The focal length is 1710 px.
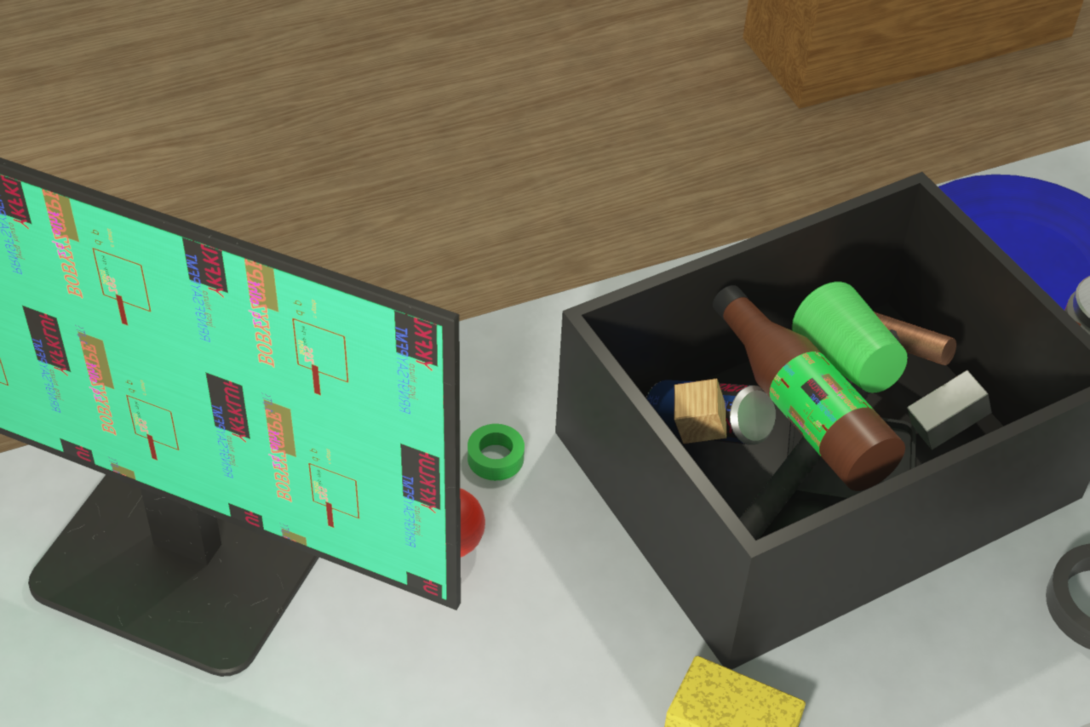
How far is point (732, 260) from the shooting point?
1.57 m

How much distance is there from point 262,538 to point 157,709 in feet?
0.60

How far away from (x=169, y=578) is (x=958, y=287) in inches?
30.92

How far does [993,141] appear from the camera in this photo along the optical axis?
312.2cm

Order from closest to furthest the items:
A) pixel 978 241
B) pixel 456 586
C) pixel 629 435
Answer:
pixel 456 586, pixel 629 435, pixel 978 241

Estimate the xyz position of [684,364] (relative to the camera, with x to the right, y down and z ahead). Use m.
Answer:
(0.134, 0.001, 1.649)

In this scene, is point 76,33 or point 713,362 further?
point 76,33

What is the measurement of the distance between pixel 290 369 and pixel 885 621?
1.970 ft

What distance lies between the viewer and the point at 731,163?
10.037 feet

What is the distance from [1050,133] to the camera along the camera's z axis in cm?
314.3

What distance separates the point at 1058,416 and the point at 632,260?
1481 millimetres

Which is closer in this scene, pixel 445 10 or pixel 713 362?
pixel 713 362

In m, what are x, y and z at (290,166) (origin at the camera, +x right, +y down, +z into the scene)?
(-0.448, -0.347, 3.014)

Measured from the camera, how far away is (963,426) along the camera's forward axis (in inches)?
63.76

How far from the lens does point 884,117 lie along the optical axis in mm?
3156

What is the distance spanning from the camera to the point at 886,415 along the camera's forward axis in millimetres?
1663

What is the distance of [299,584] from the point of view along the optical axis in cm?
150.4
